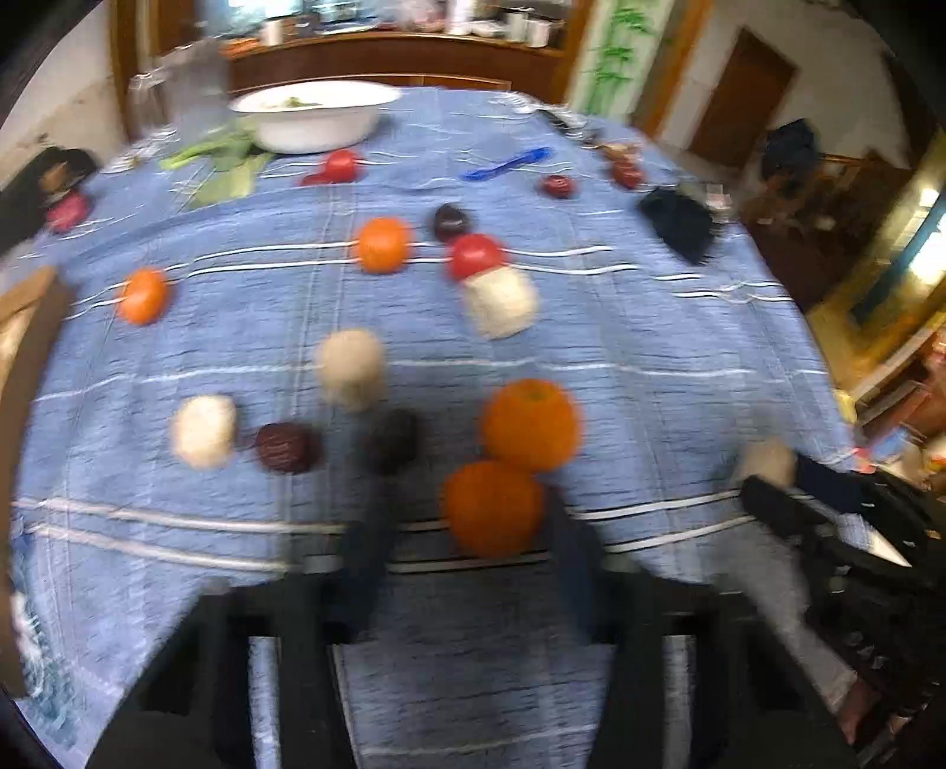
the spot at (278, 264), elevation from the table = 0.0 centimeters
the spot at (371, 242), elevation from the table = 1.8 centimeters
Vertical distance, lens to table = 12.9 centimeters
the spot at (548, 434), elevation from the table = 2.5 centimeters
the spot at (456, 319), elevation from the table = 0.0 centimeters
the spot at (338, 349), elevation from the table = 1.9 centimeters
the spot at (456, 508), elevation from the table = 1.9 centimeters
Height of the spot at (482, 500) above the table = 2.2 centimeters
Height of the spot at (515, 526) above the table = 2.1 centimeters
